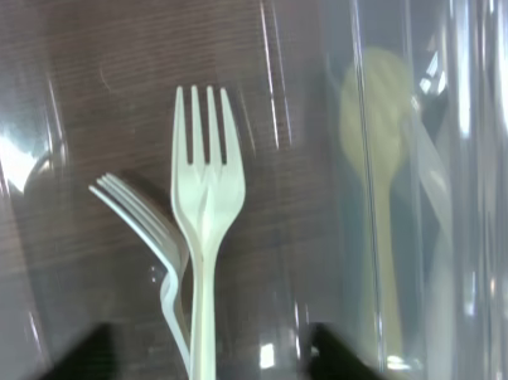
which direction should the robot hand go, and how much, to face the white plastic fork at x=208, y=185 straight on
Left by 0.2 centimeters; up by 1.1 centimeters.
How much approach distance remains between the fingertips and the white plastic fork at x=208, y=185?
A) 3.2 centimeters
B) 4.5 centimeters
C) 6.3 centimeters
C) 6.3 centimeters
